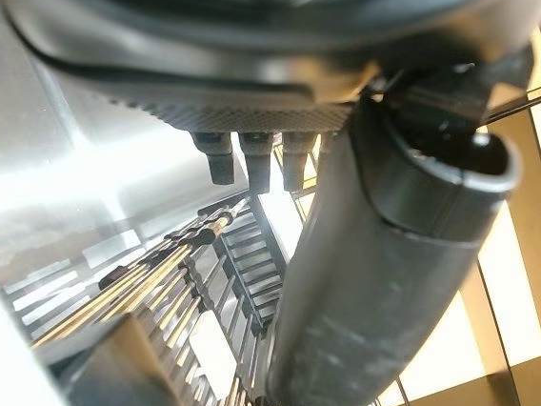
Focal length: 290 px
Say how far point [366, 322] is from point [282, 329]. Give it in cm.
Approximately 2.5 cm.
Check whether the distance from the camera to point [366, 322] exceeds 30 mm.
Yes.
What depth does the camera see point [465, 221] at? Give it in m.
0.048 m or so.
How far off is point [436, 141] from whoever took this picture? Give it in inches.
Maybe 2.4 in.
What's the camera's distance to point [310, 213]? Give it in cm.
Looks like 6.8 cm.
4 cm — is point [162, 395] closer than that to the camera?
No.
